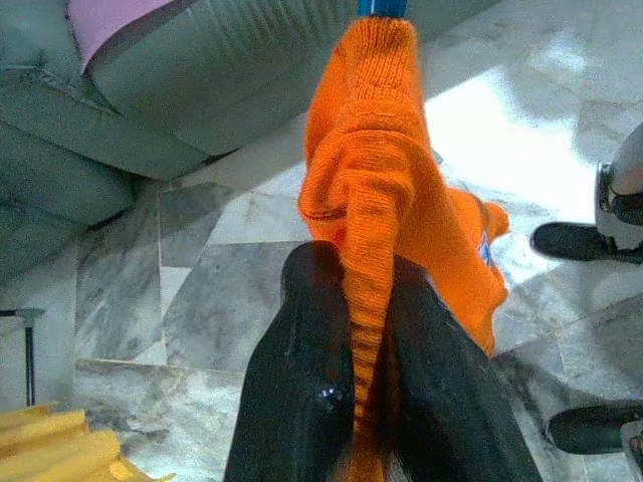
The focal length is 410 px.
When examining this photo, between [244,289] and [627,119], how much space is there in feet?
2.779

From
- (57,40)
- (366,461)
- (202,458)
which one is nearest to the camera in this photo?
(366,461)

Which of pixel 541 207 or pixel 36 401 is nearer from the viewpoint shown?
pixel 541 207

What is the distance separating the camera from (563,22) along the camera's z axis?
0.865 m

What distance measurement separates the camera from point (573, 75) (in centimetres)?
82.3

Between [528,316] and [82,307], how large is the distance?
109.9 centimetres

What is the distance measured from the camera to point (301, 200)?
0.301 ft

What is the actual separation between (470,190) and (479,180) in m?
0.027

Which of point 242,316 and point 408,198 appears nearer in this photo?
point 408,198

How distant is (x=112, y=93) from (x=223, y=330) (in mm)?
538

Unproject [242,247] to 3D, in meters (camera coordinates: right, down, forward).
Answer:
(-0.194, 0.020, 0.974)

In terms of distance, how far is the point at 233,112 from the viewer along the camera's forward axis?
33.75 inches

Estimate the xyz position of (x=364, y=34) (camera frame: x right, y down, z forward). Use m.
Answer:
(0.008, -0.042, 0.083)

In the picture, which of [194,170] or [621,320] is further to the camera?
[194,170]

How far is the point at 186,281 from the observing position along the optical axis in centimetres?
100.9

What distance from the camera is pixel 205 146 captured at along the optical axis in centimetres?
93.5

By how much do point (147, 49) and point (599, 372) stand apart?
3.010 ft

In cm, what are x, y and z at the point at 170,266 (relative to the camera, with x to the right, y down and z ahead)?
(-39.1, 7.0, 103.7)

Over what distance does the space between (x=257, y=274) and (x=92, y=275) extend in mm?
521

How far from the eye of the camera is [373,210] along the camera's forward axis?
7.3cm

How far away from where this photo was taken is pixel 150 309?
102.9 centimetres

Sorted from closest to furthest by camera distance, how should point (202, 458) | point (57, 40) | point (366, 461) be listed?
point (366, 461), point (57, 40), point (202, 458)

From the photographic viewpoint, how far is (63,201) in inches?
37.42
